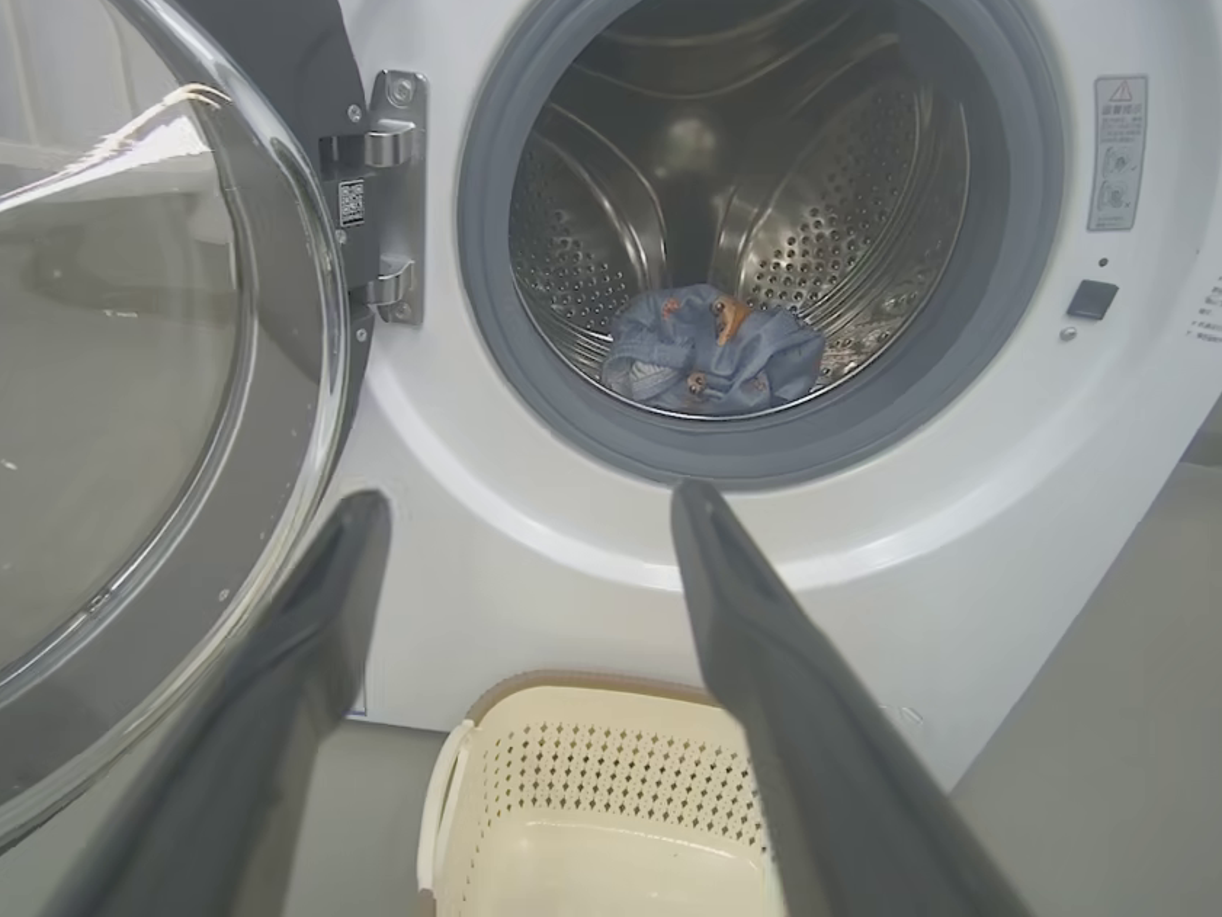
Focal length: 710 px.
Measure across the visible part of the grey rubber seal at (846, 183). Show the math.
Actual size ≈ 31.0 cm
Edges: (461, 183), (1061, 183)
Size in pixels = 1061 - 461 = 600 px
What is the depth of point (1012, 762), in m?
0.629
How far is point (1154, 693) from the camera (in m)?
0.720
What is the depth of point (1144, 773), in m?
0.629
